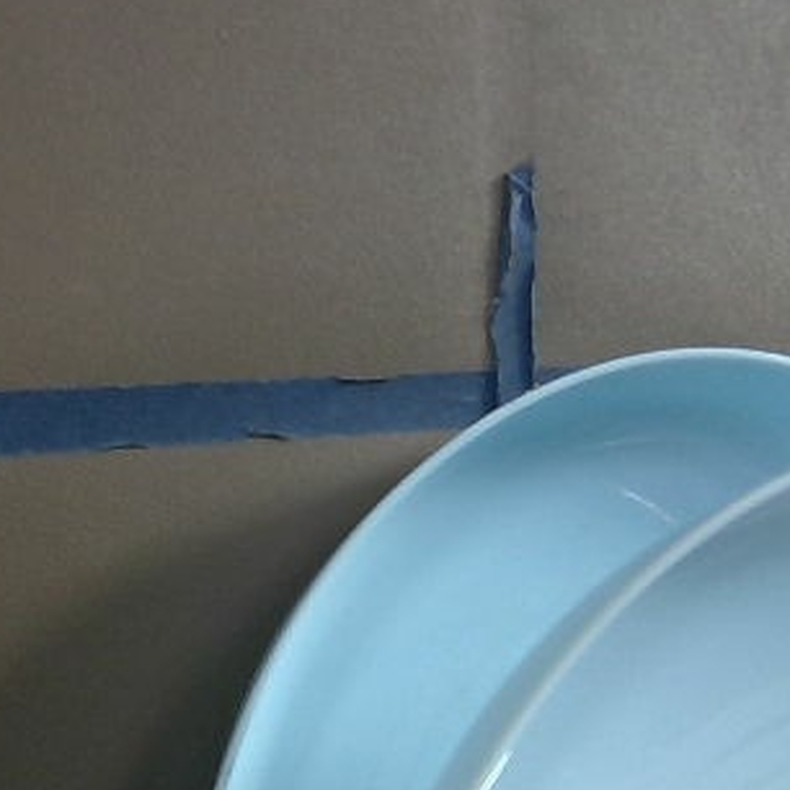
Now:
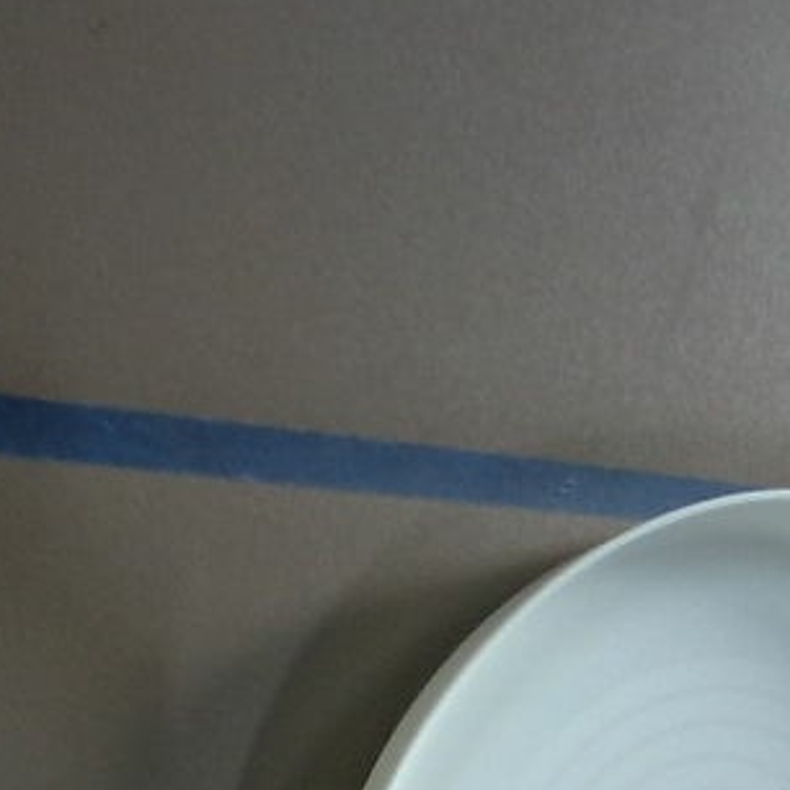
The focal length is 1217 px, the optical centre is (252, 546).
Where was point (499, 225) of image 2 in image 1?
out of view
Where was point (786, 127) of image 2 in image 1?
out of view
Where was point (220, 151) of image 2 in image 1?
out of view
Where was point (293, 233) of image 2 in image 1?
out of view
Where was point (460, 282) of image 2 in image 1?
out of view
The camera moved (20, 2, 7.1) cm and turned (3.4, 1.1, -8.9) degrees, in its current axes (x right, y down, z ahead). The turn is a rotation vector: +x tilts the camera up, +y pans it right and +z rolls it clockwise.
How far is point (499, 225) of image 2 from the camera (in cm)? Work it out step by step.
In image 1: out of view, so can't triangulate
Depth by eye ≈ 21.9 cm
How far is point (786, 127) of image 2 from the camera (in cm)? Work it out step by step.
In image 1: out of view, so can't triangulate
Depth by eye ≈ 24.0 cm
